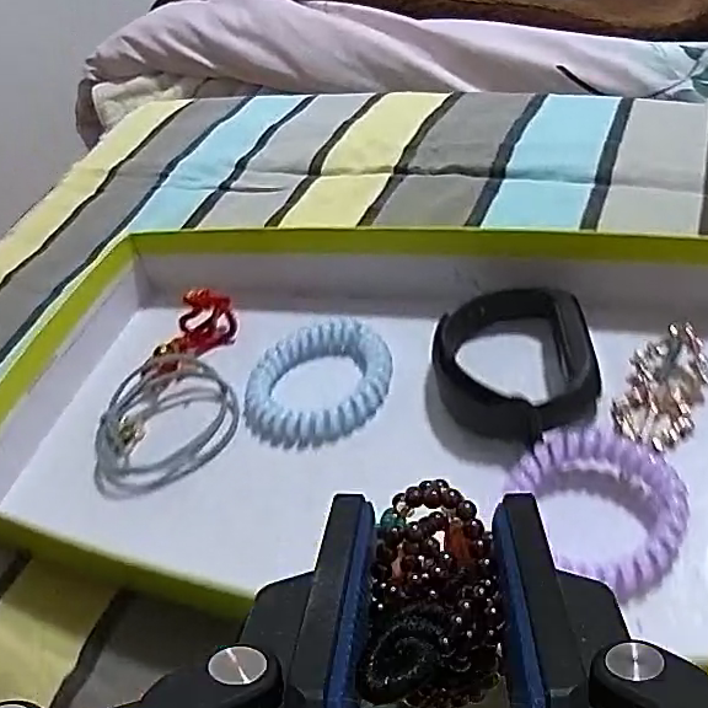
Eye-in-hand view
<question>Is the black wristband less or more of a hazard to an arm working on the left side of the view than to one on the right?</question>
<answer>less</answer>
<question>To turn away from the black wristband, should the wrist camera pan left or right?</question>
<answer>left</answer>
<question>Suppose someone pokes the tray at x=209, y=538 so it slides left in the picture; does it go away from the centre or toward the centre of the frame?</question>
<answer>away from the centre</answer>
